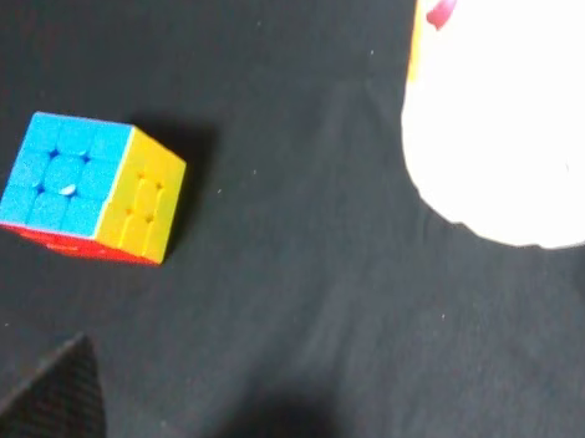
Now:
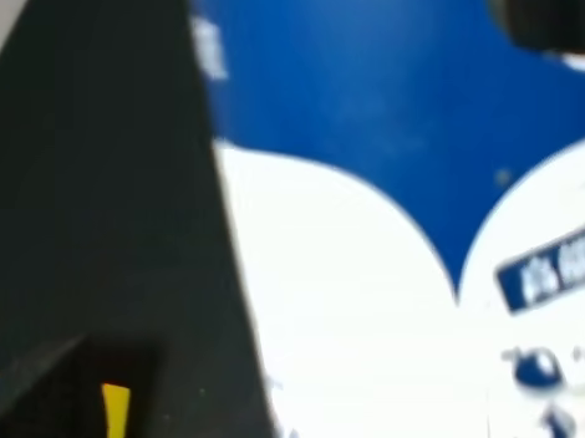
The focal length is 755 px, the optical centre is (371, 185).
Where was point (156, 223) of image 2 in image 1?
[228, 28]
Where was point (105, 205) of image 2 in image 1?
[180, 7]
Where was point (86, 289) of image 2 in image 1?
[156, 79]
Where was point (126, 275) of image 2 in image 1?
[195, 71]
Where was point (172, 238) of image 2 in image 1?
[242, 42]
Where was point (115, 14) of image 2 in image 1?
out of view
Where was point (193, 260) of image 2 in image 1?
[260, 64]
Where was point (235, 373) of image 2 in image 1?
[290, 165]
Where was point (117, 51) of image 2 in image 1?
out of view
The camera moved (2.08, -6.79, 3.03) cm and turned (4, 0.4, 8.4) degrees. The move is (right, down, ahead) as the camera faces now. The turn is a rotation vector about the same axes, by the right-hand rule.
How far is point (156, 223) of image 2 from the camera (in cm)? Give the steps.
In image 1: (228, 28)
Lens distortion: small
Corrected for the turn = (228, 28) rotated by (-4, -0.4, -8.4) degrees = (207, 105)
Shift in y = 105 − 223 = -118 px
Pixels from centre = 105 − 185 = -80 px
Depth = (focal length × move down − pixels from centre × move ahead) / shift = (755 × (-6.79) − (-80) × 3.03) / (-118) = (-5126.45 − (-242.4)) / (-118) = -4884.05 / (-118) = 41.4 cm
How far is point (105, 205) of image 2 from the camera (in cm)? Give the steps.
In image 1: (180, 7)
Lens distortion: small
Corrected for the turn = (180, 7) rotated by (-4, -0.4, -8.4) degrees = (157, 91)
Shift in y = 91 − 205 = -114 px
Pixels from centre = 91 − 185 = -94 px
Depth = (focal length × move down − pixels from centre × move ahead) / shift = (755 × (-6.79) − (-94) × 3.03) / (-114) = (-5126.45 − (-284.82)) / (-114) = -4841.63 / (-114) = 42.5 cm
